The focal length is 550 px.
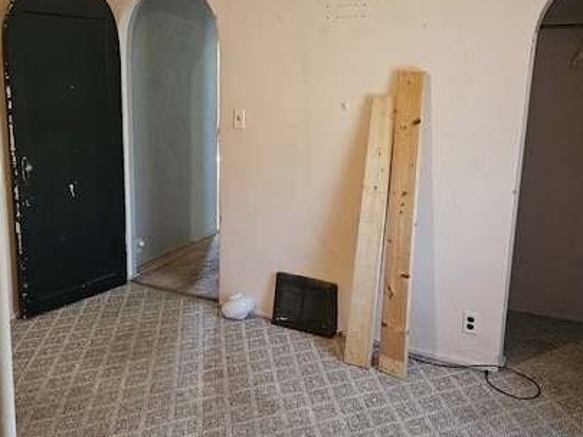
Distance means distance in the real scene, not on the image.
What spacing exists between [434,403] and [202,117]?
322 cm

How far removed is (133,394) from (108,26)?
2.33 m

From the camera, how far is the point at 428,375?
289 centimetres

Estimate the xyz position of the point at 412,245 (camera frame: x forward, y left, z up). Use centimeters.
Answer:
(288, -61, -13)

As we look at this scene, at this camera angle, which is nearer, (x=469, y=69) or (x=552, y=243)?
(x=469, y=69)

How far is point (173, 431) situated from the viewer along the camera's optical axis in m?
2.31

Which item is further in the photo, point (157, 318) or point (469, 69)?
point (157, 318)

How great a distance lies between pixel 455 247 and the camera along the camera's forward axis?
2.94 m

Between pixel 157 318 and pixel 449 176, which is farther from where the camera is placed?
pixel 157 318

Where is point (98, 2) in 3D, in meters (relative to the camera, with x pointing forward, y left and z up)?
(3.37, 1.24, 1.40)

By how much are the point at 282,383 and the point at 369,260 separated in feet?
2.57

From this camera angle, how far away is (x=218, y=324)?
3.36 m

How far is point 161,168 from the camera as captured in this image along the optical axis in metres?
4.43

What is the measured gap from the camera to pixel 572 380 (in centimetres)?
288

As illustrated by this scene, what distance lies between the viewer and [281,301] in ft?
11.1

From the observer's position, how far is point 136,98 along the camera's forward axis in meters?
3.99

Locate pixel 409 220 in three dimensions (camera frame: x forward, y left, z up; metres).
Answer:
(2.88, -0.60, -0.01)

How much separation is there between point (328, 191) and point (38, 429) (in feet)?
6.18

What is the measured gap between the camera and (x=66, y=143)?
3302 mm

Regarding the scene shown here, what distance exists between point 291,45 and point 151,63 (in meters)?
1.54

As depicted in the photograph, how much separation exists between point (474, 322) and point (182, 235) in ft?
8.97
